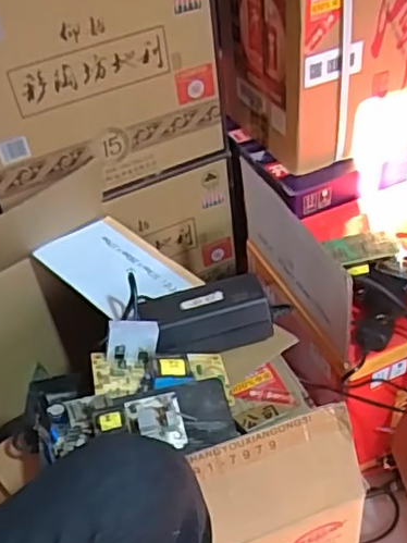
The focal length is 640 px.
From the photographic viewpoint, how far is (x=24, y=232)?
936 millimetres

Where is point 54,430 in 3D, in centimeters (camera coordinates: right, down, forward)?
(-14.2, 15.2, 60.1)

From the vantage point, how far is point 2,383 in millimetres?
1061

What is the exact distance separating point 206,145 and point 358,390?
1.579 feet

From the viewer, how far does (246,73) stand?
102.8cm

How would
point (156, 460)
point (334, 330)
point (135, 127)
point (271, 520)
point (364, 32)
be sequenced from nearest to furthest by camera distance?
point (156, 460) → point (271, 520) → point (334, 330) → point (364, 32) → point (135, 127)

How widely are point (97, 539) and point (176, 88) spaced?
721 mm

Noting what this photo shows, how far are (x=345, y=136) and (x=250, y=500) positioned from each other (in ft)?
1.961

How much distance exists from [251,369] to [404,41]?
1.693 ft

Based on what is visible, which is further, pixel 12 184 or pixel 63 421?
pixel 12 184

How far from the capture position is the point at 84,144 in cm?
97.6

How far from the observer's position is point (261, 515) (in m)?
0.593

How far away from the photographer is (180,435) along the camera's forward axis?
0.603 metres

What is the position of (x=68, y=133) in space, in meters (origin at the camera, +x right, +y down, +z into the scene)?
(-0.189, -0.188, 0.958)

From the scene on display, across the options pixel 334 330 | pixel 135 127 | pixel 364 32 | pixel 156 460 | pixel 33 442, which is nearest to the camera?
pixel 156 460

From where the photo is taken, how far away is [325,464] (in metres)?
0.600

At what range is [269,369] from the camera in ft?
2.435

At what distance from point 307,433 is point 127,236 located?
540 mm

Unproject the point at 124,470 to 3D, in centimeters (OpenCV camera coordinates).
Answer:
(-5.9, 14.9, 46.3)

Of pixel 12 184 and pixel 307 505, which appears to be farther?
pixel 12 184

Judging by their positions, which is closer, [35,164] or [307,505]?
[307,505]

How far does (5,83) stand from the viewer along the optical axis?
0.873 metres

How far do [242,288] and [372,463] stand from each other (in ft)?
1.317
